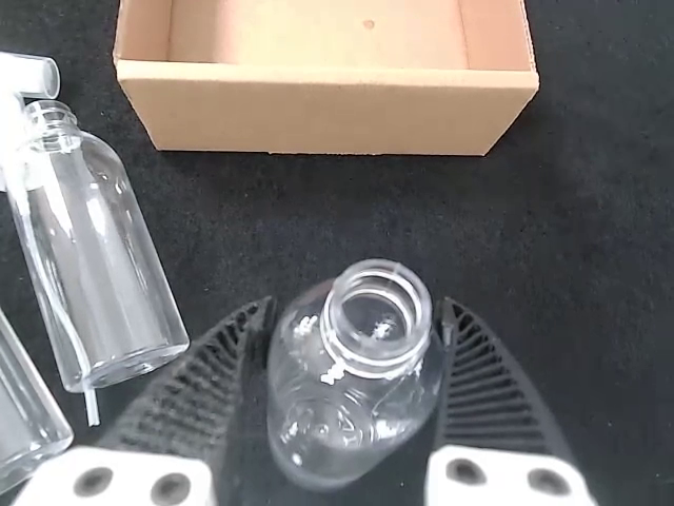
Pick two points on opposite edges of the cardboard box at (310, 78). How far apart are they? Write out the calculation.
Actual span ≈ 15.0 cm
Edge pixels: (117, 78), (538, 78)
Span in pixels = 538 - 117 = 421 px
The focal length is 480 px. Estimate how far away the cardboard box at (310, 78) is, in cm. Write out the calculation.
Depth = focal length * actual span / span in pixels = 480 * 15.0 / 421 = 17.1 cm
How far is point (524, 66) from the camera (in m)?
0.186
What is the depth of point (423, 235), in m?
0.214
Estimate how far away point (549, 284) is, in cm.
21.0
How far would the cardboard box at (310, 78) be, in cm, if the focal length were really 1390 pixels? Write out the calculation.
Depth = focal length * actual span / span in pixels = 1390 * 15.0 / 421 = 49.5 cm
